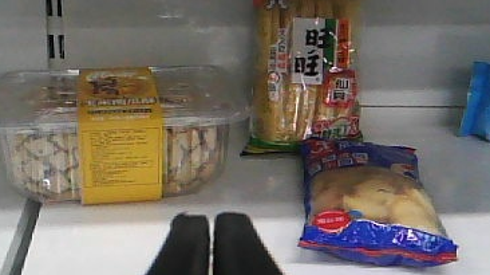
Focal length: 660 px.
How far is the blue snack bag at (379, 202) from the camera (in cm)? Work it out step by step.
Real size ≈ 10.4 cm
Opposite edges: (306, 200), (432, 205)
Size in the image = √((432 - 306)² + (205 - 200)²) = 126 px
Distance = focal length × real size / size in the image = 660 × 10.4 / 126 = 54.5 cm
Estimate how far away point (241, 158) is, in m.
0.712
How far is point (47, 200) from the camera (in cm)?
60.6
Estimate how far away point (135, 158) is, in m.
0.582
